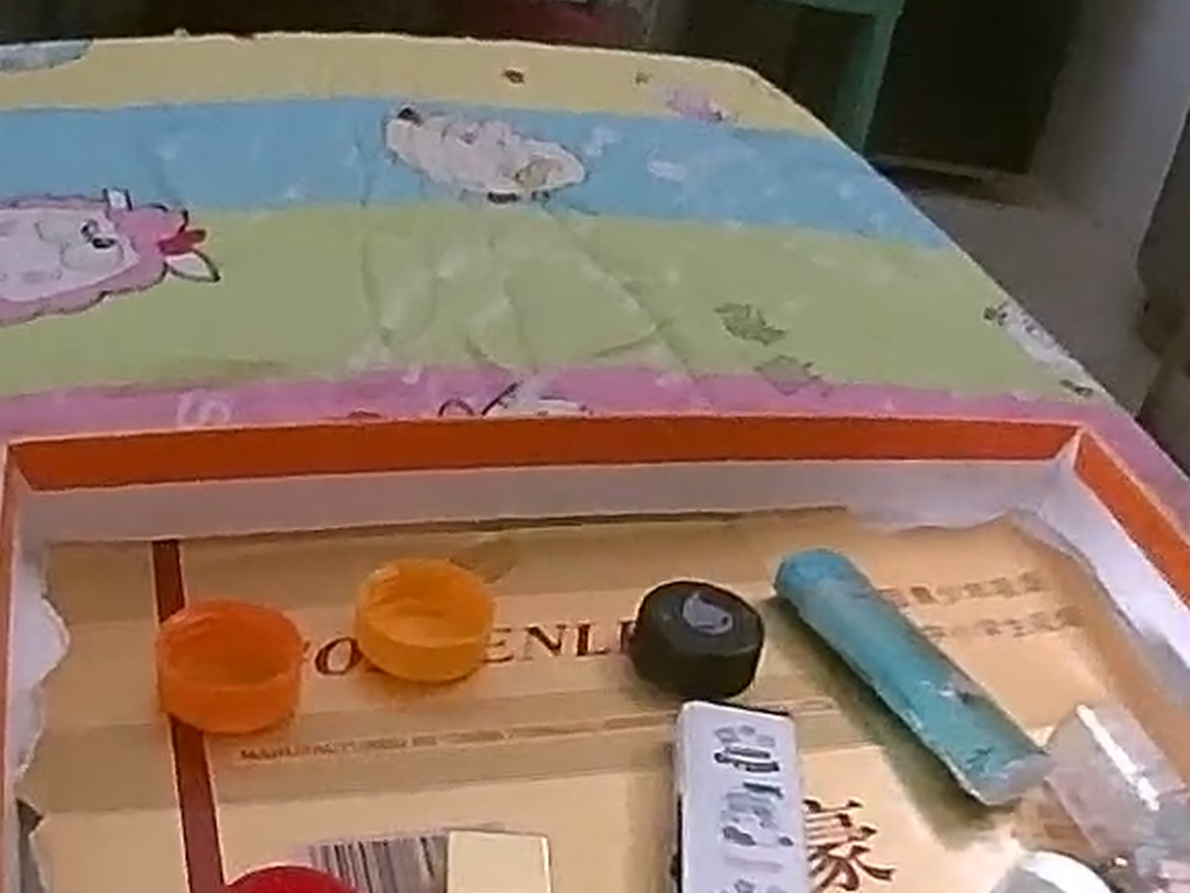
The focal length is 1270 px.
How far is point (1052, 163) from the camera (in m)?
2.16
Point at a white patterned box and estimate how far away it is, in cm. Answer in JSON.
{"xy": [735, 873], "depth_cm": 22.4}
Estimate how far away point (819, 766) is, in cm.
26.1
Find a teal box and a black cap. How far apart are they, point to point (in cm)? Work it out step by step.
Teal box: pixel (906, 677), depth ~ 27.3 cm
Black cap: pixel (704, 636), depth ~ 27.4 cm
Offset in the image plane ~ 4.8 cm
Depth offset = 27.4 - 27.3 = 0.1 cm
Straight-line distance = sqrt(offset in the image plane**2 + depth offset**2) = sqrt(4.8**2 + 0.1**2) = 4.8 cm
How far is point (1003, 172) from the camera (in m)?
2.12
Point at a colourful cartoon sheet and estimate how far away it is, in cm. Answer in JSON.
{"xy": [370, 229], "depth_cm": 44.3}
